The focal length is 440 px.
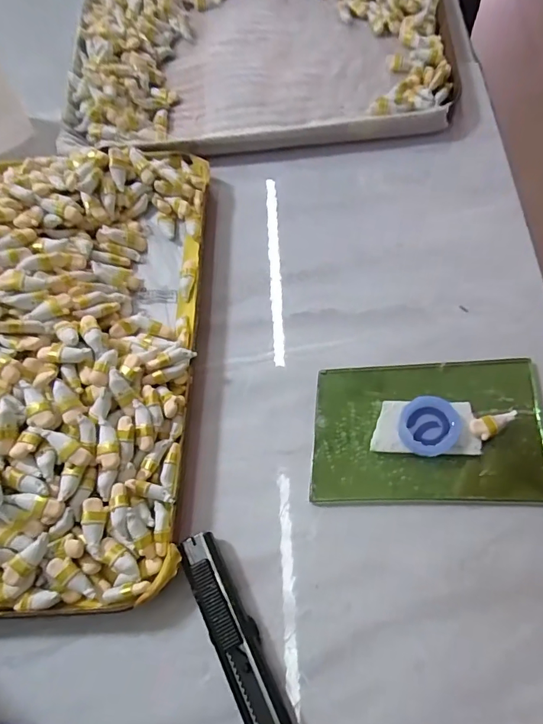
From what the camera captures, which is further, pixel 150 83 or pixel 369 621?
pixel 150 83

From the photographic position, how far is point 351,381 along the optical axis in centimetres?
21.0

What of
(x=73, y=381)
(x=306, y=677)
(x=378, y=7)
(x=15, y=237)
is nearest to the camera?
(x=306, y=677)

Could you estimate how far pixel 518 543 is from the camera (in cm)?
16.4

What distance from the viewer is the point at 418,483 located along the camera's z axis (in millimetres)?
178

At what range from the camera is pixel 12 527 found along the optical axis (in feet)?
0.604

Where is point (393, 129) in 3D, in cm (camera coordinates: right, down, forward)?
(7.5, -13.1, 28.0)

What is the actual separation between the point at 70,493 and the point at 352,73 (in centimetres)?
30.4

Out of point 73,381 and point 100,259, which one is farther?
point 100,259

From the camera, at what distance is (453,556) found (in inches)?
6.54

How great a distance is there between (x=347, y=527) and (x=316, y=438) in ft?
0.139

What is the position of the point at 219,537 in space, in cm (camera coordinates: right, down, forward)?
(-2.2, 7.8, 18.7)

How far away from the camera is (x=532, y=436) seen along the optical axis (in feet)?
0.591

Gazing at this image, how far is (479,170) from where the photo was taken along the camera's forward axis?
10.42 inches

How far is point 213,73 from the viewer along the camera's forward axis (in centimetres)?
33.0

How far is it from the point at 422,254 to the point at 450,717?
8.59 inches

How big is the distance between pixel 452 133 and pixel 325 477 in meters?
0.225

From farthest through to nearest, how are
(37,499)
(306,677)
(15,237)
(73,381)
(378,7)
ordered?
(378,7), (15,237), (73,381), (37,499), (306,677)

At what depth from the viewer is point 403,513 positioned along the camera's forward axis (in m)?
0.178

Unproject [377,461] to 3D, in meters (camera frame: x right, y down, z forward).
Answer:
(0.048, 0.046, 0.187)

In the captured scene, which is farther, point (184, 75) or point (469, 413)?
point (184, 75)

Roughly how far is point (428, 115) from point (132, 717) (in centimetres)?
33.3

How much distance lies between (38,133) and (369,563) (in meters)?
0.338
